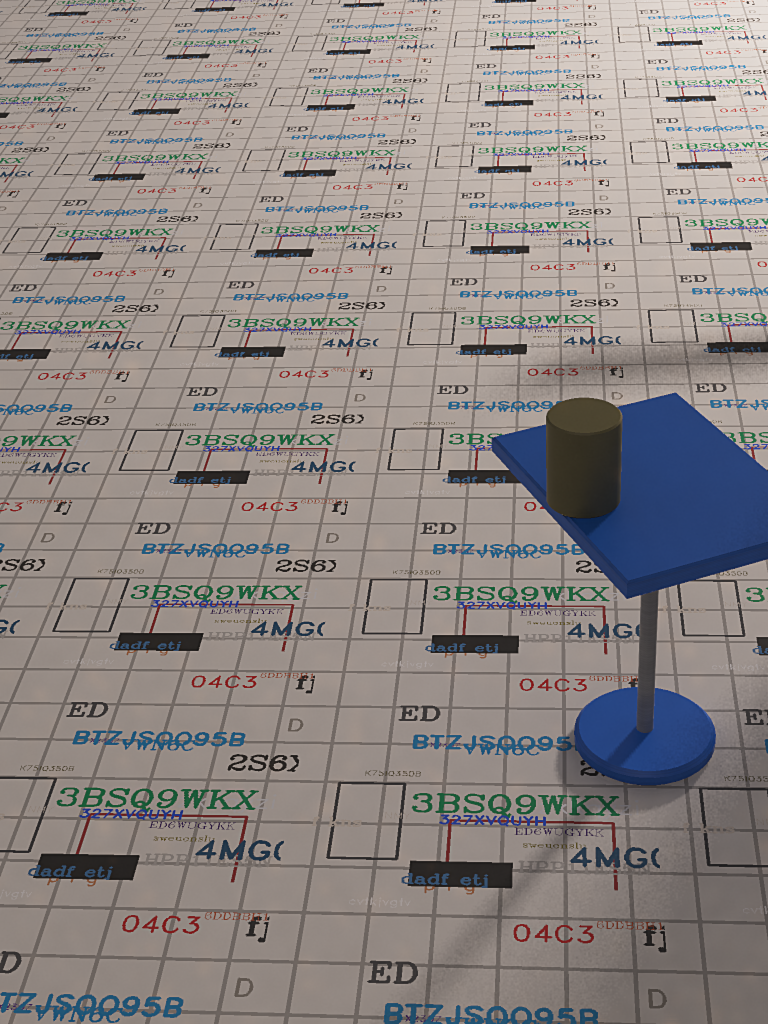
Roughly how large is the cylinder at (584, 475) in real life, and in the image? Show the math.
Actual size ≈ 4.5 cm
Opposite edges: (584, 398), (584, 518)
Apparent size = 518 − 398 = 120 px
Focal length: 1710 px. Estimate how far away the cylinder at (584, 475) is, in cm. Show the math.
Distance from the camera = focal length × actual size ÷ apparent size = 1710 × 4.5 ÷ 120 = 64.1 cm
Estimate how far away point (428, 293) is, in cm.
112.7
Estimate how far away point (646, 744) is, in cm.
72.1
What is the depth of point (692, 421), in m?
0.699
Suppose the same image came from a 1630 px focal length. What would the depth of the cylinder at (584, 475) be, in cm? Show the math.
Distance from the camera = focal length × actual size ÷ apparent size = 1630 × 4.5 ÷ 120 = 61.1 cm
